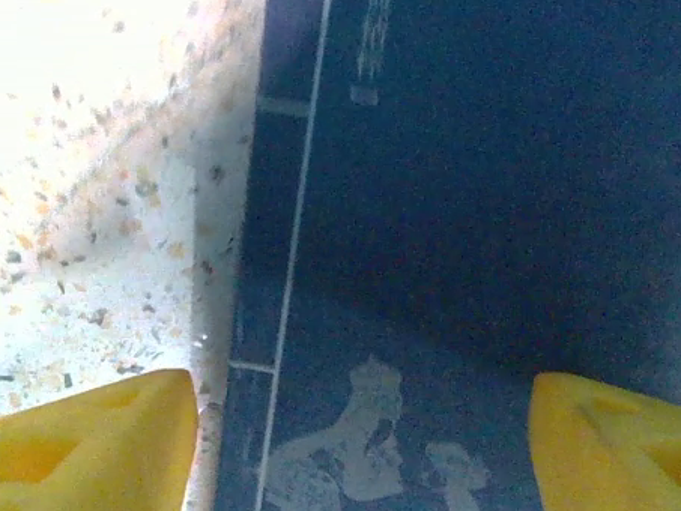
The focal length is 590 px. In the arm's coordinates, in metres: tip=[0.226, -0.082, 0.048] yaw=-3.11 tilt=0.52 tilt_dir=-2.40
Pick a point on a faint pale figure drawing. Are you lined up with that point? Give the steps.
Faint pale figure drawing: at (351, 459)
Where the gripper would land: (314, 349)
Error right in the picture ≈ 0.008 m
Error up in the picture ≈ -0.025 m
Picture right, in the arm's axes = (cos(yaw), sin(yaw)) = (cos(-3.11), sin(-3.11)) = (-1.000, -0.032)
Picture up, in the arm's axes = (-sin(yaw), cos(yaw)) = (0.032, -1.000)
Move = error right × picture right + error up × picture up = 0.008 × (-1.000, -0.032) + (-0.025) × (0.032, -1.000) = (-0.009, 0.025) m
Target = tip + move = (0.226, -0.082) + (-0.009, 0.025) = (0.217, -0.057) m
Distance to move = √((-0.009)² + 0.025²) = 0.027 m
Lined up (within 0.02 m)? 0.027 ≥ 0.02, so no
